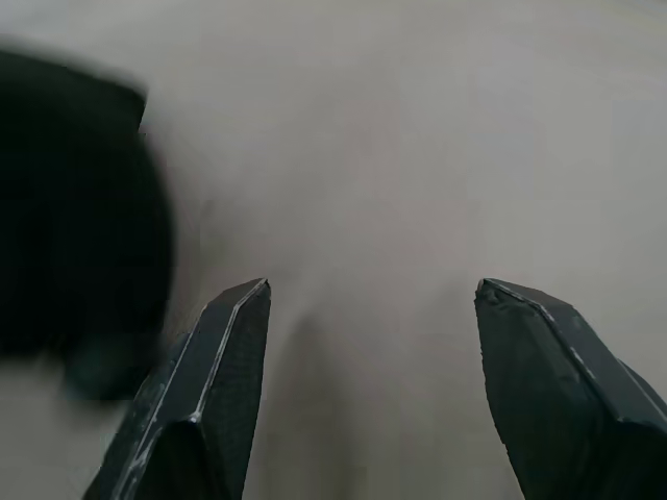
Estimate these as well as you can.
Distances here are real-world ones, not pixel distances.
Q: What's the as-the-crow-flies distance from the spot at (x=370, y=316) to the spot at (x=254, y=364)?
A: 4.3 cm.
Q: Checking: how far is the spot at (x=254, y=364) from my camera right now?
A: 8.2 cm.
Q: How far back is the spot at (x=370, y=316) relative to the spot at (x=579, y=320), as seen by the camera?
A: 4.6 cm.
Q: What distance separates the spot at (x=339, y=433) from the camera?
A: 9.8 cm.
